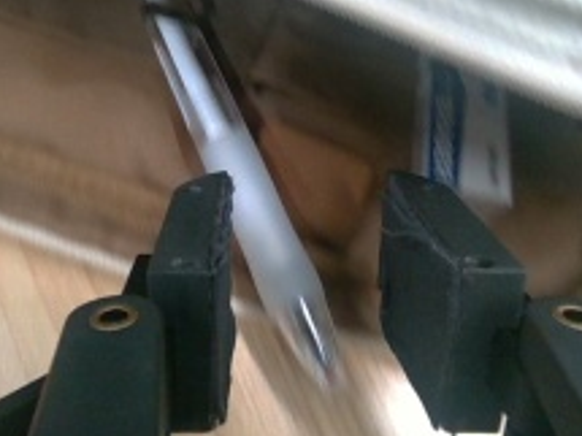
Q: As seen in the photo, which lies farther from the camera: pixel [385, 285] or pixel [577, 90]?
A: Pixel [385, 285].
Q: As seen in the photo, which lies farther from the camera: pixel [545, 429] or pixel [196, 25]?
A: Pixel [196, 25].
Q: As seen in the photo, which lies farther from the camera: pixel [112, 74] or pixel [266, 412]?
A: Pixel [112, 74].
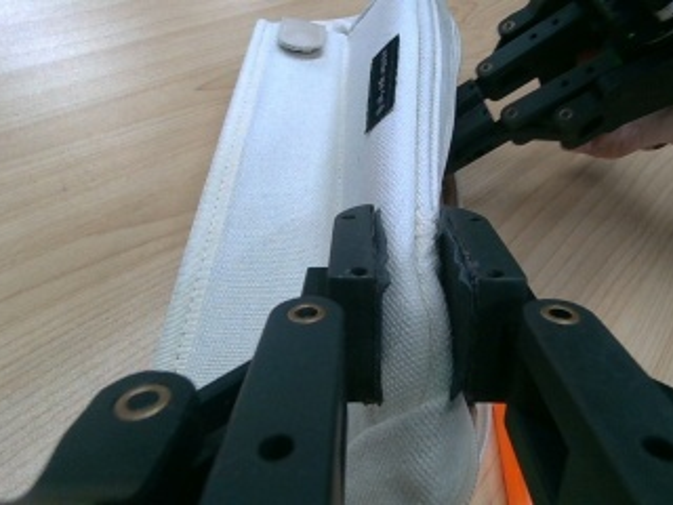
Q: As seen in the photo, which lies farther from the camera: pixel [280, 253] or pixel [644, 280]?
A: Pixel [644, 280].
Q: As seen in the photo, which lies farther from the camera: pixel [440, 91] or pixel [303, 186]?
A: Pixel [303, 186].
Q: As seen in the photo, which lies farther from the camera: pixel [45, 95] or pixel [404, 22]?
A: Pixel [45, 95].
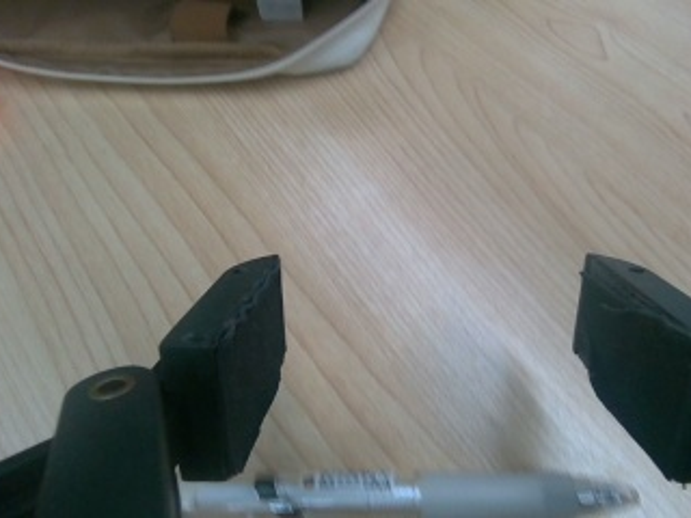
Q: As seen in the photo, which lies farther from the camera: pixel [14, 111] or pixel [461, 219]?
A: Pixel [14, 111].
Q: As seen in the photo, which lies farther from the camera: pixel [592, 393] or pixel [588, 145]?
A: Pixel [588, 145].
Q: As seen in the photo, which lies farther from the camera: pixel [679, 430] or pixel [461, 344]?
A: Pixel [461, 344].
